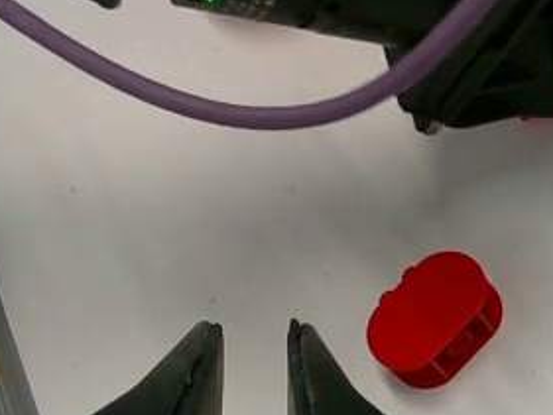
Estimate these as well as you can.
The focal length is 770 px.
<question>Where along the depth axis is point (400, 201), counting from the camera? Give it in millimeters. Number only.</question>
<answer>418</answer>
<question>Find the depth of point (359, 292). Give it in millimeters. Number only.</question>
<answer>404</answer>
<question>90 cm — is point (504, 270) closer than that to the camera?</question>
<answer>Yes</answer>
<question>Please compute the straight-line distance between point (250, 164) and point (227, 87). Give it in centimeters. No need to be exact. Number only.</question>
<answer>7</answer>
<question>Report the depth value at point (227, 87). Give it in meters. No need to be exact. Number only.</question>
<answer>0.53</answer>
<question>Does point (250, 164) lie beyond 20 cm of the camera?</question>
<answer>Yes</answer>
